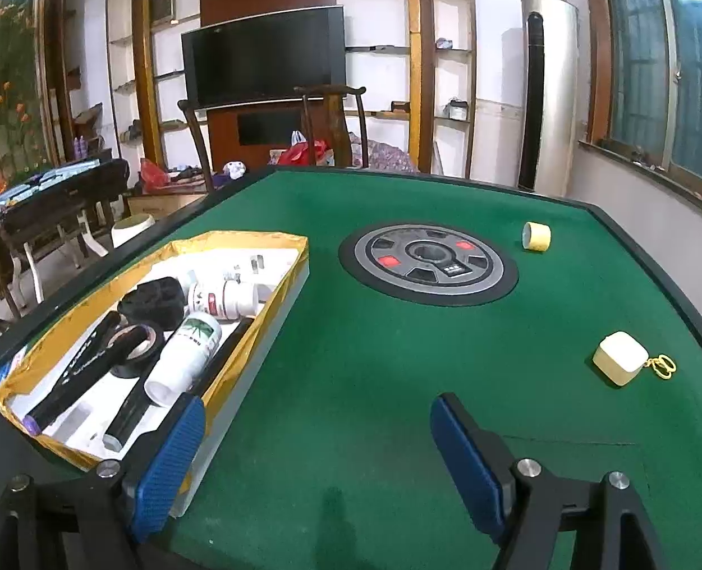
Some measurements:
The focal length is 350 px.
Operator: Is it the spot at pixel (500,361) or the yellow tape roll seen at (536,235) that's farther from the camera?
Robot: The yellow tape roll seen at (536,235)
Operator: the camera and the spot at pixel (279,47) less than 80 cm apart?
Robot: No
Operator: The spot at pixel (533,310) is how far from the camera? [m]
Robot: Roughly 0.330 m
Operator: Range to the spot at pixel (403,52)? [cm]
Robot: Roughly 189.6 cm
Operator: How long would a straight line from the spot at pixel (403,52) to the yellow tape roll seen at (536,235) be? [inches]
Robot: Roughly 81.6 in
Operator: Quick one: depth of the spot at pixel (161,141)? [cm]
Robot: Roughly 245.3 cm
